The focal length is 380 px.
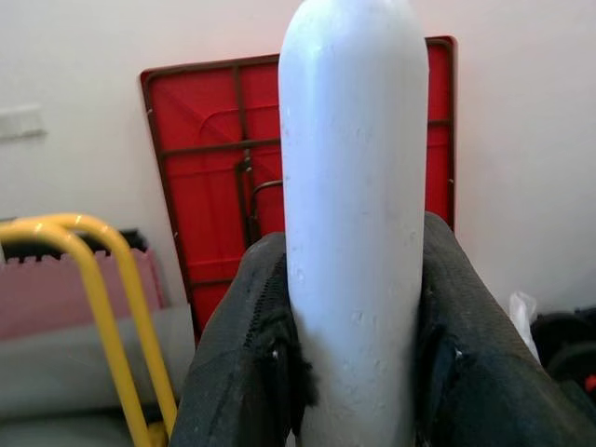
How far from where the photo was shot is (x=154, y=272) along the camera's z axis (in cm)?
113.9

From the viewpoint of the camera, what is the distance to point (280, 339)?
5.8cm

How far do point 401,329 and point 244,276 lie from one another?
1.17 inches

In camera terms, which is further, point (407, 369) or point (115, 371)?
point (115, 371)

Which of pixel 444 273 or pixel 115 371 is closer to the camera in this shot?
pixel 444 273

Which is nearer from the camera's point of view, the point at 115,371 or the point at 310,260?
the point at 310,260

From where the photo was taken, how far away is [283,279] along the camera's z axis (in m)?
0.068

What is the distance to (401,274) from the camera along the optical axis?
0.205 ft

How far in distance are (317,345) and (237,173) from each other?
3.320ft

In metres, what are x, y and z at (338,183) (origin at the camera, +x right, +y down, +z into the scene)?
(0.006, -0.005, 0.061)

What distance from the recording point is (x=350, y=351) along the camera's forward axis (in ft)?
0.200

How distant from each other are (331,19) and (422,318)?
5.2cm

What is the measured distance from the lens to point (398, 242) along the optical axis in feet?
0.200

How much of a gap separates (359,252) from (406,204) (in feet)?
0.035

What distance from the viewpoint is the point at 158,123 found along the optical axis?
40.14 inches

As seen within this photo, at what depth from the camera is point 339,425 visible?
2.54 inches

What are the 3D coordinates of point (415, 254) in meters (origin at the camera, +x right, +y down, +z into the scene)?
(0.020, 0.007, 0.063)

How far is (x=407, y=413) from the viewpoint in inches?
2.58

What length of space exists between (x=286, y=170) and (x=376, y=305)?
2.7 centimetres

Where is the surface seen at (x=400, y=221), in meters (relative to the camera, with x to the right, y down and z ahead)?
(0.016, 0.001, 0.060)
